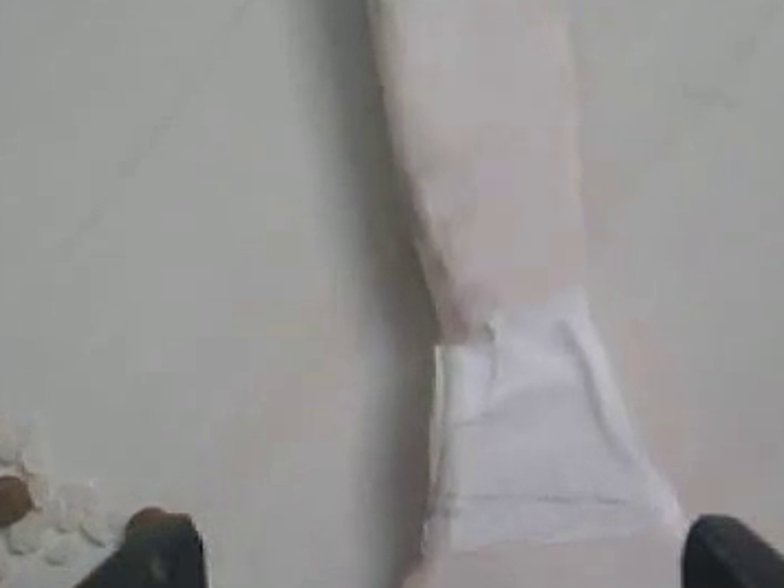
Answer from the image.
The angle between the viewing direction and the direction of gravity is 8°.
